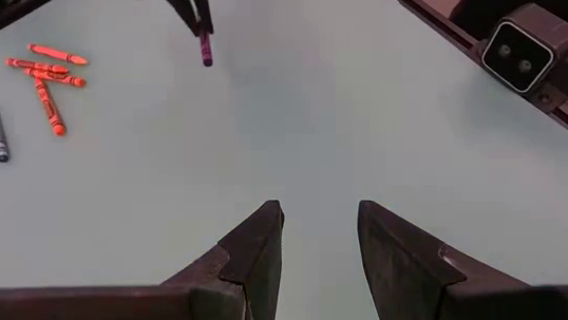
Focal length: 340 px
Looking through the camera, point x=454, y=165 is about 25.7 cm away.
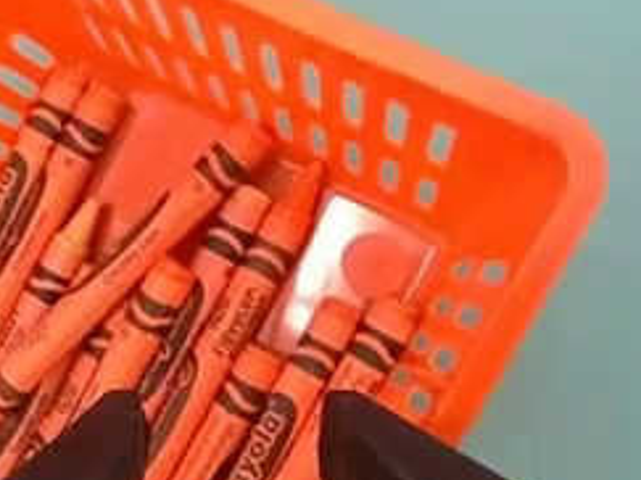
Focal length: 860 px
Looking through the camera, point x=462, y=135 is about 12.0 cm away.
